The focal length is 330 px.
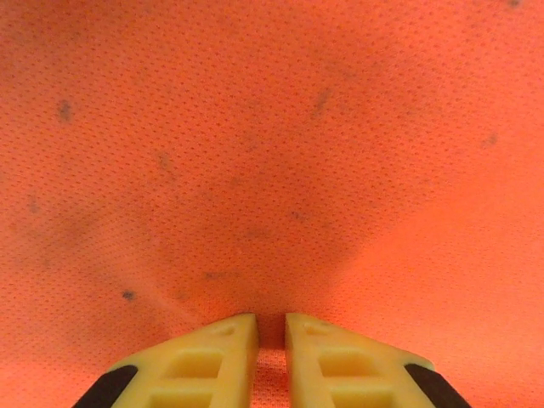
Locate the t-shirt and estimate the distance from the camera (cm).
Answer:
[272,153], 7.5 cm

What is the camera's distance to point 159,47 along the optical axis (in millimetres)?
66

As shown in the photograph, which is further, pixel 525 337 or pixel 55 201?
pixel 525 337

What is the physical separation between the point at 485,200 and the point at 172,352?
0.268 feet

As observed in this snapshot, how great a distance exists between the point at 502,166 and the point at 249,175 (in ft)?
0.199

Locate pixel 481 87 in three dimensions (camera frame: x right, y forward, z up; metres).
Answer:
(0.047, 0.073, 0.026)

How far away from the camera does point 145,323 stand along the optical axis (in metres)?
0.085

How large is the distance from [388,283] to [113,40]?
3.36 inches

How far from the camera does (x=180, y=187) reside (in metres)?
0.075

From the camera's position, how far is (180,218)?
0.077 metres

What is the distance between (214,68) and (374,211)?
0.049m

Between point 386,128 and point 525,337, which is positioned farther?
point 525,337

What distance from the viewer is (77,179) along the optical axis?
0.073 metres

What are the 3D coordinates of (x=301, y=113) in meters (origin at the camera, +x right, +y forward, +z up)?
(0.007, 0.073, 0.020)

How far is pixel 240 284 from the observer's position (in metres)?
0.083

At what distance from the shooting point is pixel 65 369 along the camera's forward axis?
0.288 feet

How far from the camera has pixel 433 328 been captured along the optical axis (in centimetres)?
9.3
